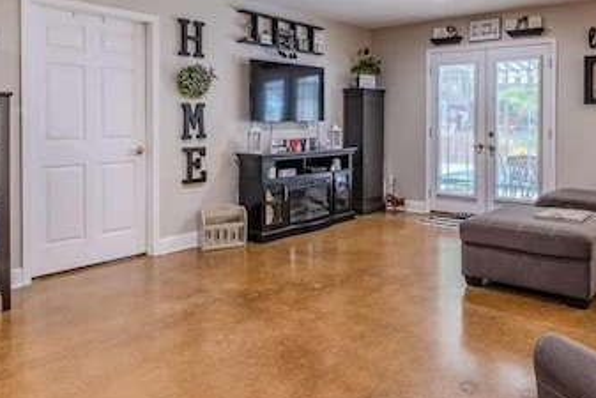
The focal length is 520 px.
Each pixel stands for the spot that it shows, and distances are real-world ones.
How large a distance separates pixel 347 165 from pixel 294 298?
2.77m

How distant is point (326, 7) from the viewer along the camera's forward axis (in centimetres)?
553

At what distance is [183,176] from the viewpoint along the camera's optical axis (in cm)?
495

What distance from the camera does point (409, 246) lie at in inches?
187

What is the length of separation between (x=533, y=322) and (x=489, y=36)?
3.80 m

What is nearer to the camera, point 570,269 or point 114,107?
point 570,269

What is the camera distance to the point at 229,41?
5.09m

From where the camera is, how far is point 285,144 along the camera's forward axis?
225 inches

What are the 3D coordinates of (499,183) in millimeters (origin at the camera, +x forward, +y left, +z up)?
(5753, -2347, 182)

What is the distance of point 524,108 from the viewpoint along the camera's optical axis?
17.8 feet

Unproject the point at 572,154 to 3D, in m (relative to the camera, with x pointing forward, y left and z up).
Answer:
(5.08, -2.89, 0.46)

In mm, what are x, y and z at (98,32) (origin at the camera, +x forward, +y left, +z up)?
(4342, 1561, 1349)

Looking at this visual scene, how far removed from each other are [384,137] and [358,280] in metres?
3.32

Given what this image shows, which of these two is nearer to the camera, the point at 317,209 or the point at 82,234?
the point at 82,234

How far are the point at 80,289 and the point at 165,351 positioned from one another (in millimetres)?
1397

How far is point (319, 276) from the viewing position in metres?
3.97

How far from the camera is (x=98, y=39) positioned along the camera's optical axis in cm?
435

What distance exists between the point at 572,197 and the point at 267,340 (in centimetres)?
305

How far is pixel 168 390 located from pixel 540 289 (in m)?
2.19

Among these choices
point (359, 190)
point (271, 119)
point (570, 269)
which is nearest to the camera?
point (570, 269)

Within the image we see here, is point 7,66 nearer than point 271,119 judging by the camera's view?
Yes

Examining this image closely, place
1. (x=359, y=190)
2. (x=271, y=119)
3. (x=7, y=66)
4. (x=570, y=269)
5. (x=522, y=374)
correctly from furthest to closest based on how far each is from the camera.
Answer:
(x=359, y=190), (x=271, y=119), (x=7, y=66), (x=570, y=269), (x=522, y=374)

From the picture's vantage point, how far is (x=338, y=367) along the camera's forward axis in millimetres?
2561
